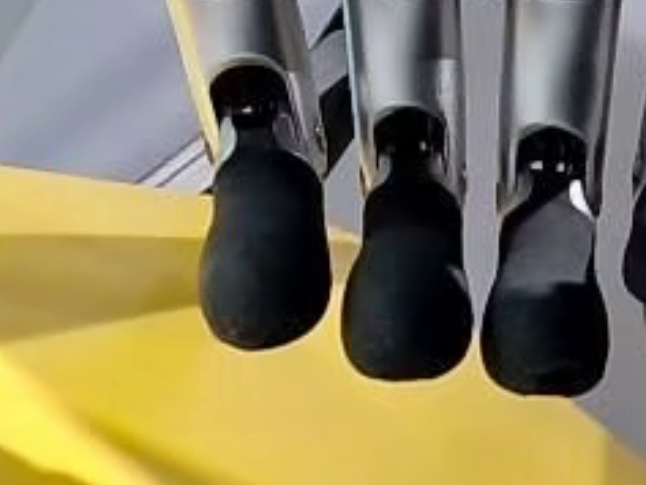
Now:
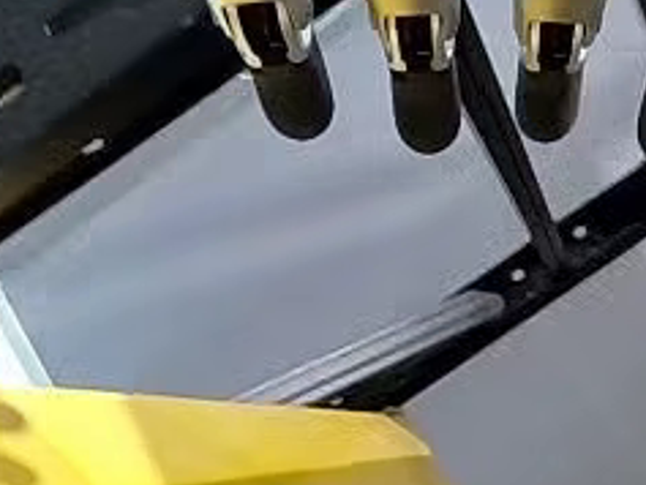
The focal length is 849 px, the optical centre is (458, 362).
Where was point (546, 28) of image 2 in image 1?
moved
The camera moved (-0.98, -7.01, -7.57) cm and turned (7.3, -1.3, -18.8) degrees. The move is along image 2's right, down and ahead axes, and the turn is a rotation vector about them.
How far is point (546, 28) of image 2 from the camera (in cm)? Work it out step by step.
Match in image 1: it moved, so can't triangulate
Estimated depth: about 16.5 cm
